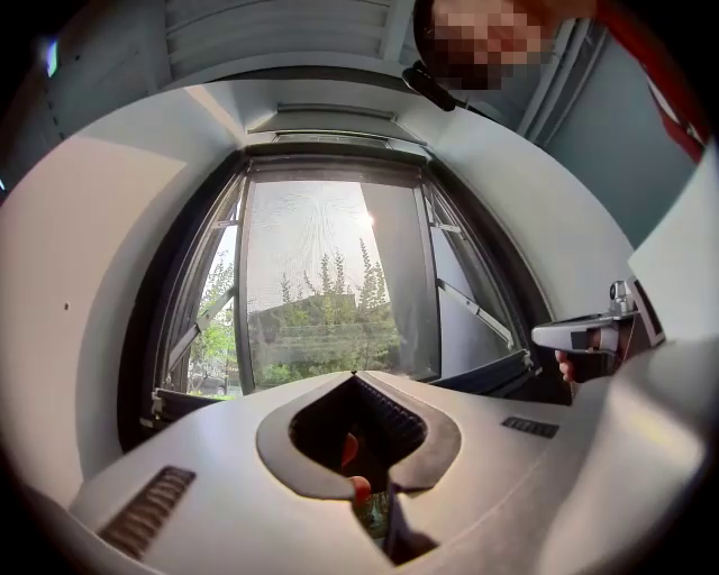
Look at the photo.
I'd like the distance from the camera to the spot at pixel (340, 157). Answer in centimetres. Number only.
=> 51.4
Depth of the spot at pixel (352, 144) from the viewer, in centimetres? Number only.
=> 50.4
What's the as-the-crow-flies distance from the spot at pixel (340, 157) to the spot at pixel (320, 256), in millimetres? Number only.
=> 366
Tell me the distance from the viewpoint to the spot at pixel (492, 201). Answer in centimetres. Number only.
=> 36.7
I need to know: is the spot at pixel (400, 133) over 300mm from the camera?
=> Yes.
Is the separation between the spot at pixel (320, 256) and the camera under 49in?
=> Yes.
